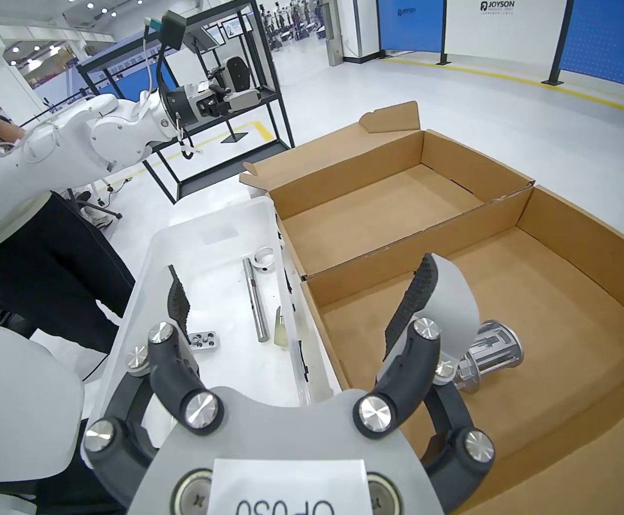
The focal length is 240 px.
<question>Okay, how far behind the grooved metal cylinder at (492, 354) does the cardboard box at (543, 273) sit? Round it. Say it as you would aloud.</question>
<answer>Eight centimetres</answer>
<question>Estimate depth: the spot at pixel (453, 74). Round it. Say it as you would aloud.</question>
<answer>Two hundred seventy-two centimetres</answer>
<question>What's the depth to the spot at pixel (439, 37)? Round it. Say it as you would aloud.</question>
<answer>Three hundred one centimetres</answer>
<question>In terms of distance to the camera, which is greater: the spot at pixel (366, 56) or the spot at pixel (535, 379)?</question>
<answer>The spot at pixel (366, 56)</answer>
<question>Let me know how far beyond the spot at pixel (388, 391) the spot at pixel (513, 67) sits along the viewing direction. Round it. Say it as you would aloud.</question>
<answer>Two hundred forty-three centimetres</answer>
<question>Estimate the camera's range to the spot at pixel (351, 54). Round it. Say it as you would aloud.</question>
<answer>Three hundred eighty-three centimetres</answer>
